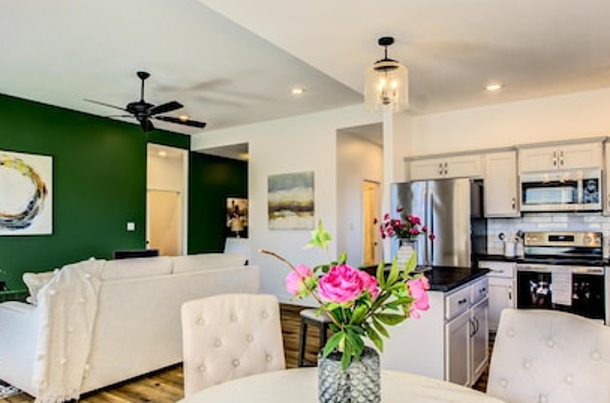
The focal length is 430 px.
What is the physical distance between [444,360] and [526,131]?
3.54 meters

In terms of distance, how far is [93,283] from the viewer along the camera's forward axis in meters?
3.05

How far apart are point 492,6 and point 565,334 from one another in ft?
7.55

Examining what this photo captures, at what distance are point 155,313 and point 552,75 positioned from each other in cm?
430

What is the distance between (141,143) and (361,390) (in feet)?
22.4

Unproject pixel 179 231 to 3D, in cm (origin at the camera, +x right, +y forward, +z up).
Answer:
(-244, 824, -59)

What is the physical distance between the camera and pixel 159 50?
162 inches

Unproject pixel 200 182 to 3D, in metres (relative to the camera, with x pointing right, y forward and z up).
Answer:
(-1.97, 8.05, 0.36)

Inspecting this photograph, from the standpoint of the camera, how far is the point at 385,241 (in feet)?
17.3

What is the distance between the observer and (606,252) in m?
4.56

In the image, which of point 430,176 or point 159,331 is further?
point 430,176

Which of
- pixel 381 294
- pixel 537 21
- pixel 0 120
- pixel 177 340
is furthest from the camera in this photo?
pixel 0 120

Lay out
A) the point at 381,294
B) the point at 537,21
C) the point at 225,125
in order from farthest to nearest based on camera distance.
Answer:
1. the point at 225,125
2. the point at 537,21
3. the point at 381,294

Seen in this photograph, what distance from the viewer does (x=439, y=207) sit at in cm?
480

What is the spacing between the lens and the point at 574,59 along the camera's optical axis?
3.83 meters

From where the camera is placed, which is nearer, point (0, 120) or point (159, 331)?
point (159, 331)

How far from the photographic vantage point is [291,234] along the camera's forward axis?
6.57 metres

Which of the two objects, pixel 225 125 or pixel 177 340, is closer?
pixel 177 340

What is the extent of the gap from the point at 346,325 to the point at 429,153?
4915mm

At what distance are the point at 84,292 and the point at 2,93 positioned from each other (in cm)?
399

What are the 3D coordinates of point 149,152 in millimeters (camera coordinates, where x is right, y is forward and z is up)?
(-2863, 7868, 897)

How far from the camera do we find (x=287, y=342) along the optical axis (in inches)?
173

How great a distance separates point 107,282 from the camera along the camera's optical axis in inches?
124
